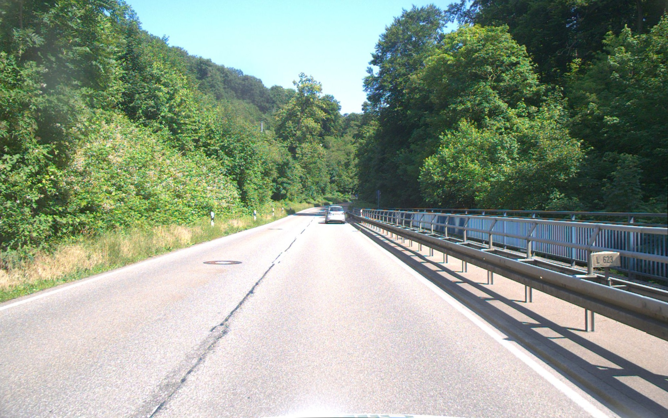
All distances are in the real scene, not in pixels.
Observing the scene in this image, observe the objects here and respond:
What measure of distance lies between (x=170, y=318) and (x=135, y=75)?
3162 centimetres

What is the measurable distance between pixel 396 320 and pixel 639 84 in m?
29.1

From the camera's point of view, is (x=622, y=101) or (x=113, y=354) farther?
(x=622, y=101)

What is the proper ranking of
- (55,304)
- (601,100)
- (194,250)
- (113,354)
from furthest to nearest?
(601,100) > (194,250) > (55,304) > (113,354)

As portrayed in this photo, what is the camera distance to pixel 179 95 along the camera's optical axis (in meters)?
44.3

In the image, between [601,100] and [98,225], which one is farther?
[601,100]

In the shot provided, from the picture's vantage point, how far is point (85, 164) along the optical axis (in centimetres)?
1792

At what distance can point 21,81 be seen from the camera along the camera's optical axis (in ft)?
35.3

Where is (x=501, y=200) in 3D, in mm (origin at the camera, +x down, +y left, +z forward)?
(-273, -9622, 33425)

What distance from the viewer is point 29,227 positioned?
10933mm

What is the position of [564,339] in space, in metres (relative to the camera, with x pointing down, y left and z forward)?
(1.43, -2.52, 6.29)

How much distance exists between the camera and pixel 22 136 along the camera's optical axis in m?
11.2

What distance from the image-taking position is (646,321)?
4.91 m

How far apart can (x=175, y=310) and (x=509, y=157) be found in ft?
87.0

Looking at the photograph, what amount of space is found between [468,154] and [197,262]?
2472cm

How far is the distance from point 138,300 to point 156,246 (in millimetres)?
8436

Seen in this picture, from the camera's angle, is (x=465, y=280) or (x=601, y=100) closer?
(x=465, y=280)

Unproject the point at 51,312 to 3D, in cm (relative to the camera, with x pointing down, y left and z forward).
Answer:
(150, 425, 830)

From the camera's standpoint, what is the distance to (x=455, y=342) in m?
6.47

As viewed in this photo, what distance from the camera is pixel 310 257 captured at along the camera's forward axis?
16888 mm

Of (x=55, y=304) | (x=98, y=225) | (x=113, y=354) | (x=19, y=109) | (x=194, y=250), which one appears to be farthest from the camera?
(x=194, y=250)

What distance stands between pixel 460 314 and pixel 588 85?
106 feet

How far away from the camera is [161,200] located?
23415 mm
